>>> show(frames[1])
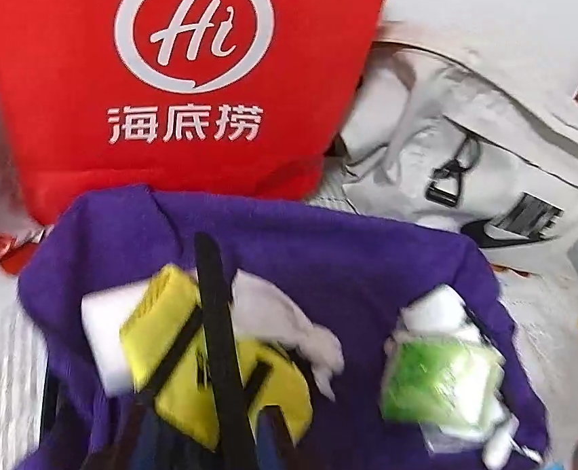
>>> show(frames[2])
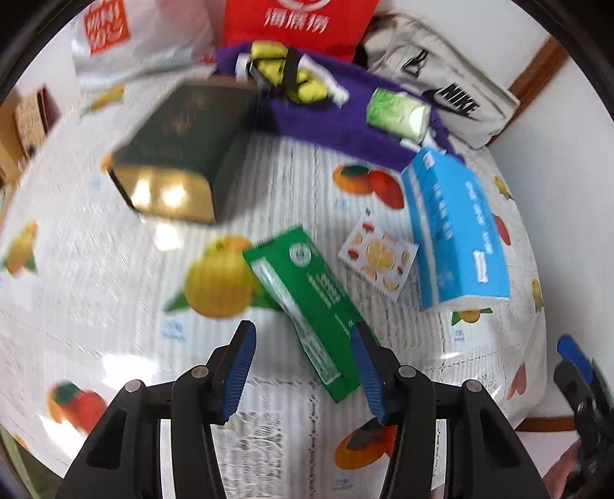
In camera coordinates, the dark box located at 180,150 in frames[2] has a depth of 0.114 metres.
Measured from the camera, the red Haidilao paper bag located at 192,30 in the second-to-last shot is 0.205 metres away.
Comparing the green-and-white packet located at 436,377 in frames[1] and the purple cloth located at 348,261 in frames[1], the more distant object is the purple cloth.
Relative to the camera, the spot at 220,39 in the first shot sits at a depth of 0.214 metres.
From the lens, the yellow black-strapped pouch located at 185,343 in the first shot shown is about 0.189 metres away.
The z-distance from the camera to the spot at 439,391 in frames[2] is 0.064 metres.
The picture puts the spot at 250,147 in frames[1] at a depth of 0.284 metres.
